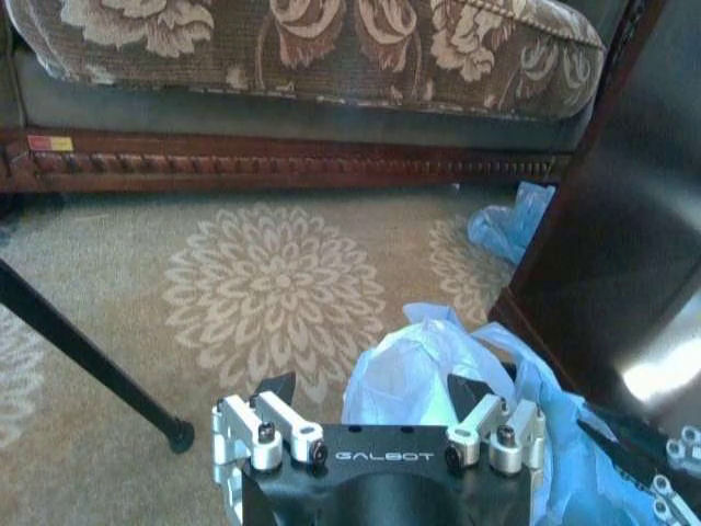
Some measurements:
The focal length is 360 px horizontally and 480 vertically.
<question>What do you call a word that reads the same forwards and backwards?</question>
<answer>A word that reads the same in both directions is called a palindrome.</answer>
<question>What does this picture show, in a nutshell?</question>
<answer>It shows a robot gripper near crumpled, pale blue plastic on a patterned carpet in front of a floral sofa.</answer>
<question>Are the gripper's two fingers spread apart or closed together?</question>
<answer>Spread apart</answer>
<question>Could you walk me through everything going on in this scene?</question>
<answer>A robot gripper marked GALBOT reaches in from the bottom of the frame, over a beige carpet with large pale flower patterns. Ahead is a sofa with a brown floral cushion and a carved dark wood base, and a dark, glossy wooden piece of furniture stands on the right. Thin bluish plastic lies near the gripper and by the sofa, and a slim black pole slants in from the left.</answer>
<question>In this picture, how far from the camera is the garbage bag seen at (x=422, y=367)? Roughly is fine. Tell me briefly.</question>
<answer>It's 25 cm away.</answer>
